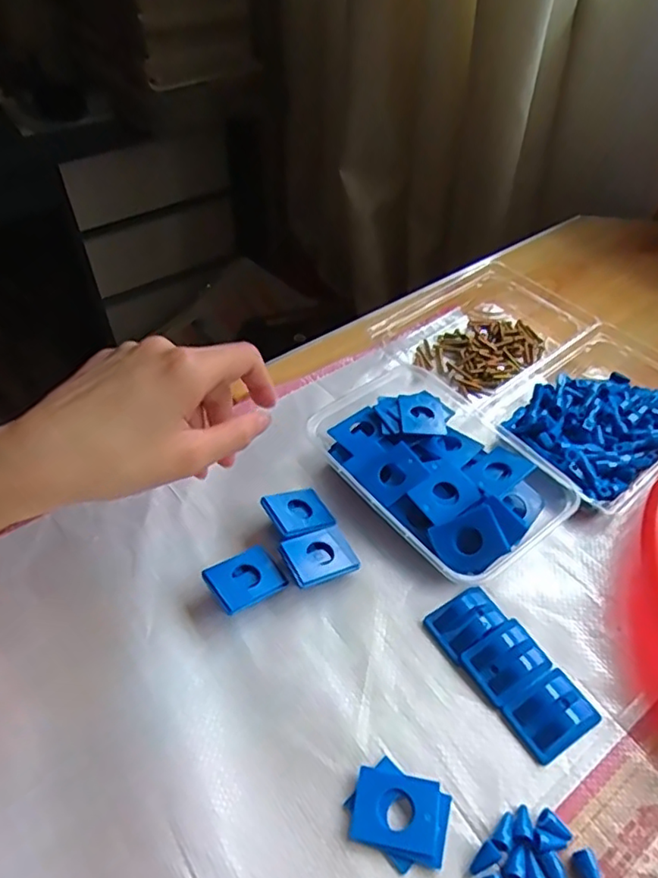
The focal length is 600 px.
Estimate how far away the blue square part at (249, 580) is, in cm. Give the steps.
Edges: (214, 595), (275, 564)
Real span ~ 4.3 cm
Span in pixels = sqrt((275 - 214)**2 + (595 - 564)**2) = 68 px
Distance = focal length * real span / span in pixels = 600 * 4.3 / 68 = 37.9 cm
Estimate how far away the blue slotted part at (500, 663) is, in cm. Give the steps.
Edges: (475, 684), (533, 639)
Real span ~ 4.2 cm
Span in pixels = sqrt((533 - 475)**2 + (684 - 639)**2) = 73 px
Distance = focal length * real span / span in pixels = 600 * 4.2 / 73 = 34.5 cm
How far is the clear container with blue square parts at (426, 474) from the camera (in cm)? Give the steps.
Edges: (351, 393), (524, 553)
Real span ~ 16.8 cm
Span in pixels = sqrt((524 - 351)**2 + (553 - 393)**2) = 236 px
Distance = focal length * real span / span in pixels = 600 * 16.8 / 236 = 42.7 cm
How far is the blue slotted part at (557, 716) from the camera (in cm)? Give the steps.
Edges: (519, 740), (579, 691)
Real span ~ 4.2 cm
Span in pixels = sqrt((579 - 519)**2 + (740 - 691)**2) = 77 px
Distance = focal length * real span / span in pixels = 600 * 4.2 / 77 = 32.7 cm
